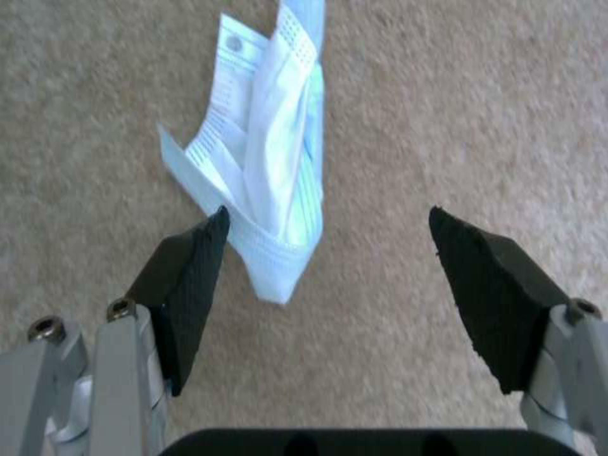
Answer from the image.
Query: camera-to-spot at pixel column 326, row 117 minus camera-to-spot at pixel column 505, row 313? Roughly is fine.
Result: Around 10 centimeters deeper.
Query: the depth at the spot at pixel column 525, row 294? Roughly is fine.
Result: The camera is 8 centimeters from the spot at pixel column 525, row 294.
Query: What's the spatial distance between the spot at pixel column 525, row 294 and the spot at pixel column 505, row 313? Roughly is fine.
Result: Estimated: 1 centimeter.
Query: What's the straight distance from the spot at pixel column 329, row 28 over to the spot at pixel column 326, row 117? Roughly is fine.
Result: approx 4 centimeters
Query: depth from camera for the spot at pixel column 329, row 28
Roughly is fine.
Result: 20 centimeters from the camera.
